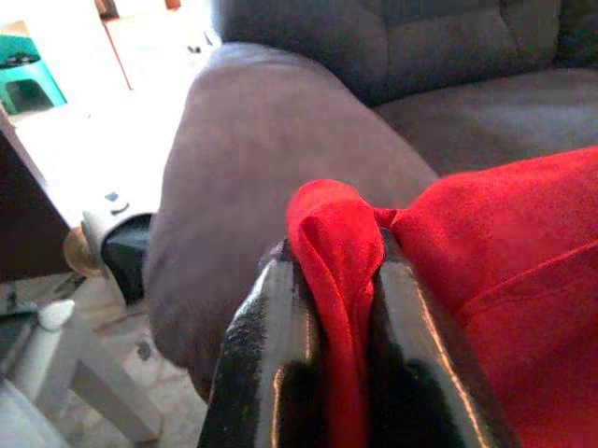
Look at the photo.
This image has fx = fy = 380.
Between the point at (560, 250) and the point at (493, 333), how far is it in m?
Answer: roughly 0.023 m
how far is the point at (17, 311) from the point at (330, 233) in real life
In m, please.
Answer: roughly 0.572 m
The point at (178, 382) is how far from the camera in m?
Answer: roughly 0.810 m
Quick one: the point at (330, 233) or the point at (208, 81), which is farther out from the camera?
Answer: the point at (208, 81)
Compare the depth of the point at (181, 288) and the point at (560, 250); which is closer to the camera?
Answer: the point at (560, 250)
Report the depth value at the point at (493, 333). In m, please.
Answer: roughly 0.079 m
